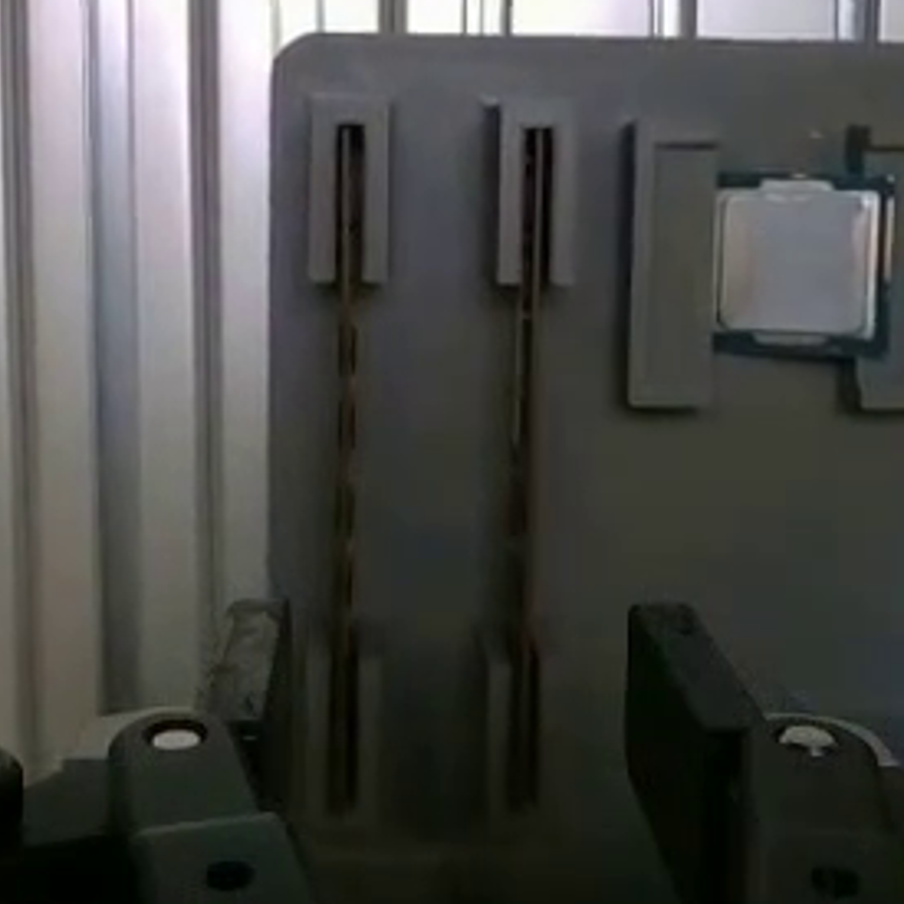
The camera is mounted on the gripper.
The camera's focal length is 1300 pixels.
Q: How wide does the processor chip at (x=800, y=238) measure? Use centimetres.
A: I'd estimate 3.3cm.
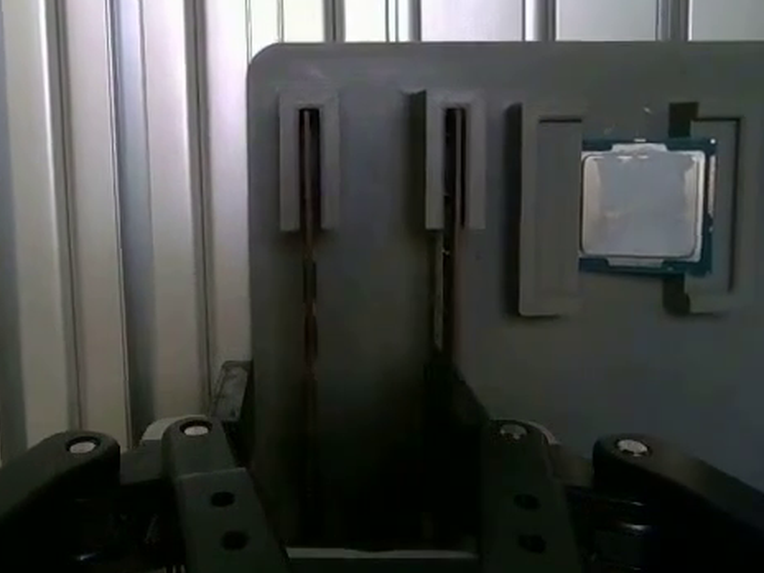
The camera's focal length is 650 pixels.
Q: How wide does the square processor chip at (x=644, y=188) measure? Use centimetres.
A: I'd estimate 3.3cm.
